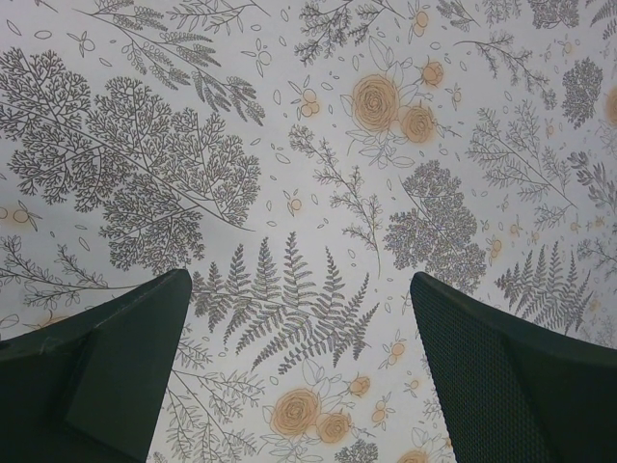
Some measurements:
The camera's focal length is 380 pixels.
The point at x=329, y=378 sits 29.4 cm from the camera.
By my estimate, the point at x=335, y=109 is 25.8 cm from the camera.
When the point at x=534, y=15 and the point at x=140, y=410 are compared by distance to the camera, the closer is the point at x=140, y=410.
When the point at x=166, y=284 and the point at x=208, y=17 are compared by camera distance, the farther is the point at x=208, y=17.
From where the picture was taken, the point at x=326, y=387 is about 29.5 cm away.
The Euclidean distance from the point at x=329, y=378 to the point at x=208, y=17 measures 26.1 cm.
